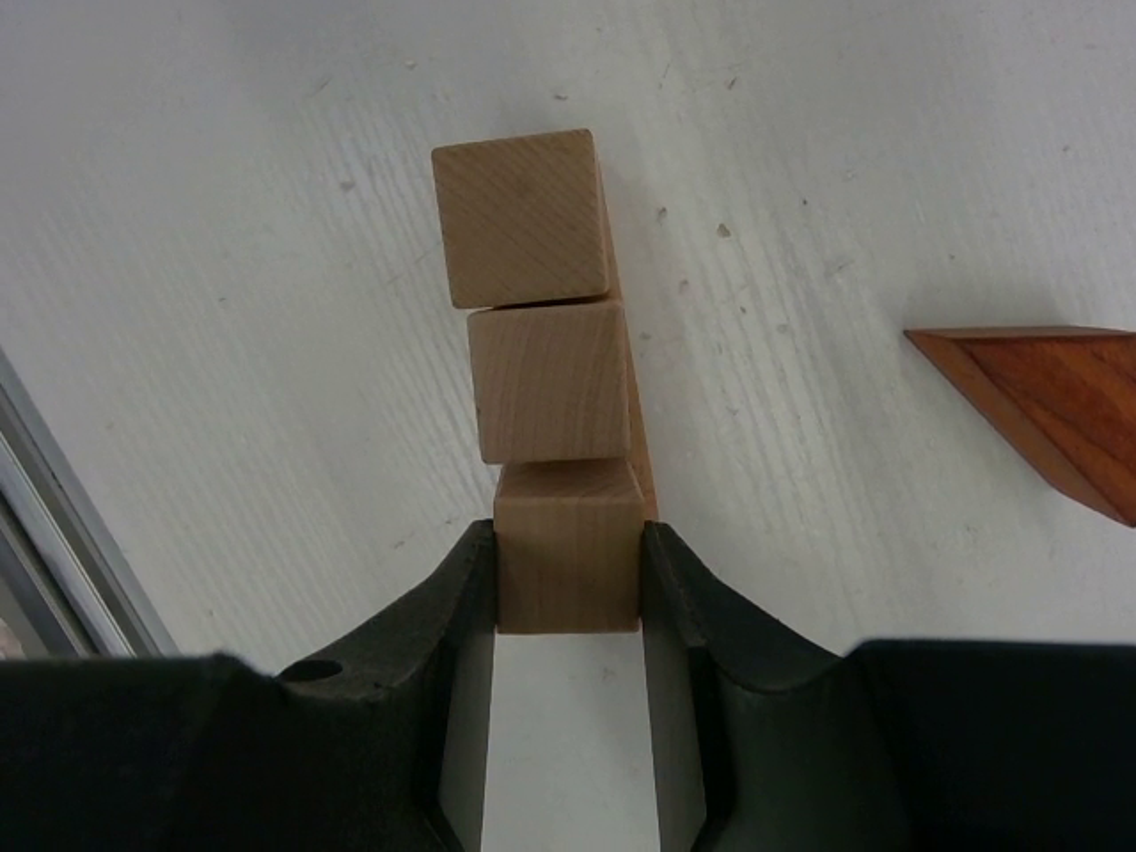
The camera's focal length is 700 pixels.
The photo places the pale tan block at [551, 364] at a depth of 132 mm.
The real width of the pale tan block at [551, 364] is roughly 29 mm.
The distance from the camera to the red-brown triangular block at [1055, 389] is 143 mm.
